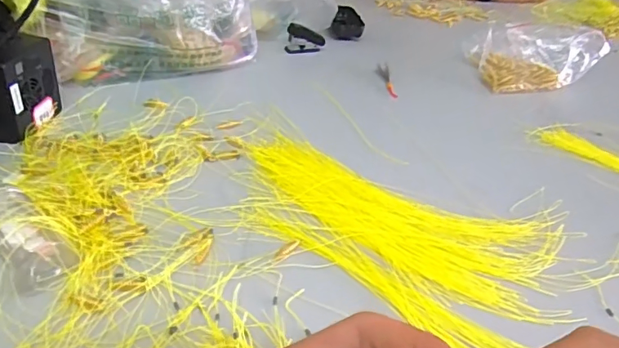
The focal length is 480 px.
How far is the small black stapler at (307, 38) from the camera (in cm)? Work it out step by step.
Edge pixels: (288, 39), (325, 39)
True span ≈ 5.3 cm
Apparent span = 325 - 288 = 37 px
Distance = focal length · true span / apparent span = 480 · 5.3 / 37 = 68.8 cm
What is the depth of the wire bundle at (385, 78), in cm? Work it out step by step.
Edge pixels: (382, 63), (393, 97)
True span ≈ 4.6 cm
Apparent span = √((393 - 382)² + (97 - 63)²) = 36 px
Distance = focal length · true span / apparent span = 480 · 4.6 / 36 = 61.3 cm
